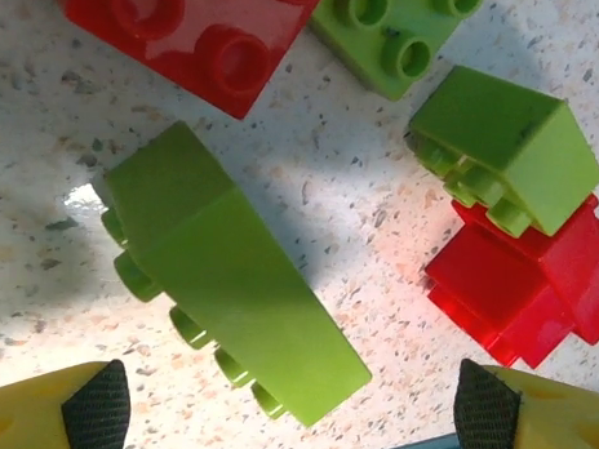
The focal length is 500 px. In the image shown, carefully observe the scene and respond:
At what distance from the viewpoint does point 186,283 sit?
3.18 inches

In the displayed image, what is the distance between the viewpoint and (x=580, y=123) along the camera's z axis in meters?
0.158

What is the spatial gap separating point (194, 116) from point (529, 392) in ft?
0.249

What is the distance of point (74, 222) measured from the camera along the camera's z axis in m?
0.098

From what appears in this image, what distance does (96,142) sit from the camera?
0.092 m

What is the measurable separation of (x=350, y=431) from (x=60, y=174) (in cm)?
13.9

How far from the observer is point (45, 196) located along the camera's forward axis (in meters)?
0.093

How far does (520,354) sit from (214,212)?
0.355 feet

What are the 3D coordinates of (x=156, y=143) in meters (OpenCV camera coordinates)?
(-0.028, -0.016, 0.096)

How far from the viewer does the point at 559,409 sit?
7.1 centimetres

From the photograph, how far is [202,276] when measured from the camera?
82 millimetres

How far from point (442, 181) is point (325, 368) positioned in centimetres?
6.5

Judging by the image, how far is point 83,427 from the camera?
0.250ft

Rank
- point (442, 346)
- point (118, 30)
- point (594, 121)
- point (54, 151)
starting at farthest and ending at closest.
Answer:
point (442, 346)
point (594, 121)
point (54, 151)
point (118, 30)

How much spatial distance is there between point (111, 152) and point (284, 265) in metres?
0.040

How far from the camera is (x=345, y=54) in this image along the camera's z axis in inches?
3.92

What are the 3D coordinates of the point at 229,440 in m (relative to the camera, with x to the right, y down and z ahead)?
(-0.022, 0.066, 0.154)

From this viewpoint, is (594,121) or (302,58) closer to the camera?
(302,58)

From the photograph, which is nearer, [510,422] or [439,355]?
[510,422]

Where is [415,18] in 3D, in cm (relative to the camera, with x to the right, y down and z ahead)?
(2.3, -4.1, 9.9)

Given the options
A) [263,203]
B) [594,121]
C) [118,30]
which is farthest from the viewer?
[594,121]

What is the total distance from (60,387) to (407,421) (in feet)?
0.505

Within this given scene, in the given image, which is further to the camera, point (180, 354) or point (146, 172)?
point (180, 354)
